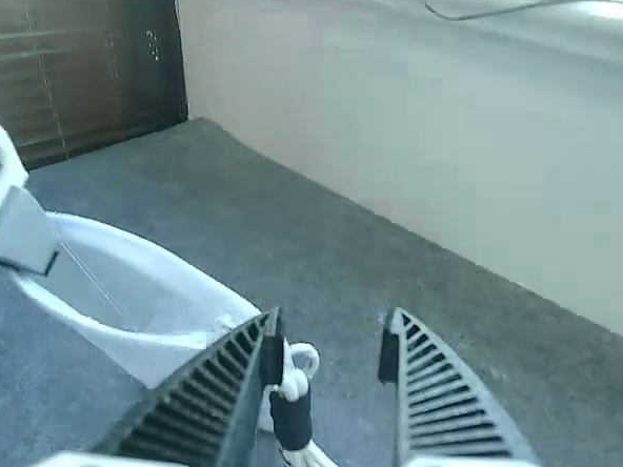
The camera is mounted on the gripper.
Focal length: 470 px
Relative to the camera, the surface at [22, 258] sits at a depth of 7 inches.
Checking the surface at [357, 379] against the surface at [105, 110], the one with less depth is the surface at [357, 379].
Looking through the camera, the surface at [343, 117] is about 22 inches away.
The surface at [105, 110] and the surface at [164, 77] sit about 4 inches from each other.
The depth of the surface at [13, 408] is 14 inches.
In this image, the depth of the surface at [255, 406] is roughly 4 inches.
The surface at [164, 77] appears at a camera distance of 29 inches.
